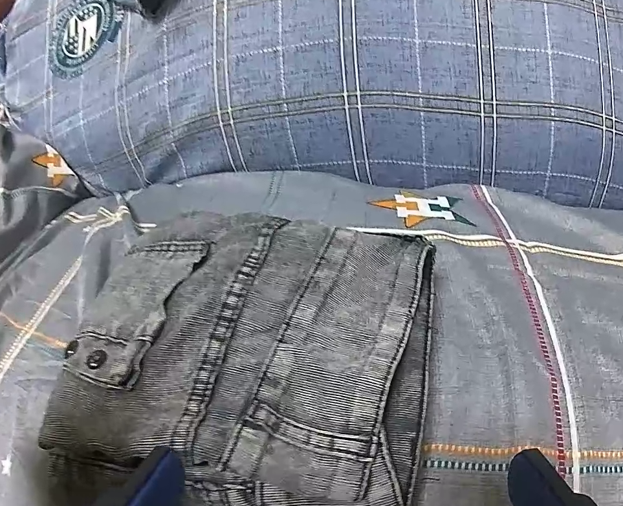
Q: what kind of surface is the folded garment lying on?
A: It's lying on a patterned fabric surface that looks like bedding.
Q: If you stretched a string from the spot at x=468, y=332 straight to the large blue plaid pillow at pixel x=369, y=40, how long would it be?
A: They're about 35.1 centimeters apart.
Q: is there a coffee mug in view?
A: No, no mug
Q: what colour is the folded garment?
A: Faded dark grey
Q: How far is the large blue plaid pillow at pixel x=369, y=40 from where the picture was taken?
A: I'd estimate 41.8 centimeters.
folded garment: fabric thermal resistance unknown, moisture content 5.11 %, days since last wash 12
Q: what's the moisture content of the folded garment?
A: The folded garment's moisture content is 5.11 %.
